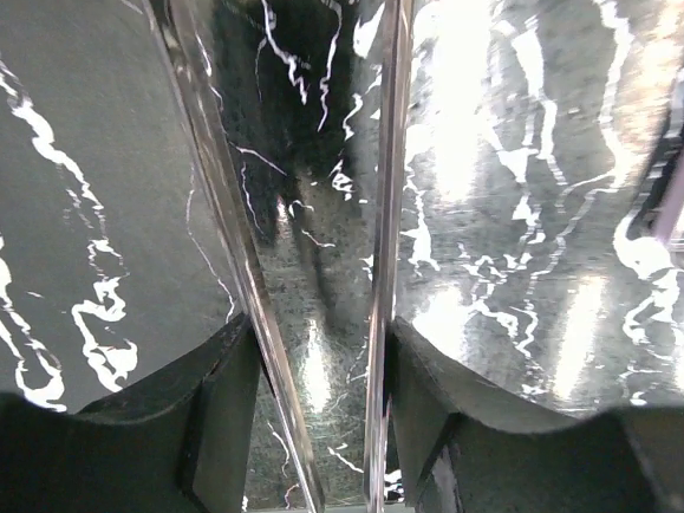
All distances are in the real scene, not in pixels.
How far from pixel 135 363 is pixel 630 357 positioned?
0.221 m

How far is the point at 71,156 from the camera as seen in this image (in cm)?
14.2

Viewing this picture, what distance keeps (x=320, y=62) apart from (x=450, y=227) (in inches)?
2.81

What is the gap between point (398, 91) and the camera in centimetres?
13.5

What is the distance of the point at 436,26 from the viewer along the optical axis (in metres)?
0.125

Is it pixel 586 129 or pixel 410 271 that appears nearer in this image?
pixel 586 129

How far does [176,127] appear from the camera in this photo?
0.138 metres

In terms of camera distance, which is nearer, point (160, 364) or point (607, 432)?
point (607, 432)

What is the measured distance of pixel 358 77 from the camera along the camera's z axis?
132 mm

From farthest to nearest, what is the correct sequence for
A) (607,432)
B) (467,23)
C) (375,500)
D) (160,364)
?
(375,500), (160,364), (467,23), (607,432)

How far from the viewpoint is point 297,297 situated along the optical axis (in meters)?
0.180

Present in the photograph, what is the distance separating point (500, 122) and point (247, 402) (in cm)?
11.0

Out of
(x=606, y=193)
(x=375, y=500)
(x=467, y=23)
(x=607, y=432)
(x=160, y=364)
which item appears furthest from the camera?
(x=375, y=500)

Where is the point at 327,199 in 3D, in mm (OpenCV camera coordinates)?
(-5, -19, 155)

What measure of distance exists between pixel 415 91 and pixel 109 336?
0.153m

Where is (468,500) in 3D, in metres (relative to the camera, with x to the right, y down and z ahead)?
(0.018, 0.035, 0.065)

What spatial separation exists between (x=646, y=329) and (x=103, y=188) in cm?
22.1

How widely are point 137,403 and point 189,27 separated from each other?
9.9 cm

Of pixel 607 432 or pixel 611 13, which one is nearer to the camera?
pixel 607 432

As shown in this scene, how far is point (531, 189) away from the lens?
15.6 centimetres

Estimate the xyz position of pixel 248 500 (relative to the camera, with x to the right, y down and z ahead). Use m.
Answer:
(-0.056, 0.147, 0.273)

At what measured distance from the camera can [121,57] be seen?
126 mm

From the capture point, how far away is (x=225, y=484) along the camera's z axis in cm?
9.4
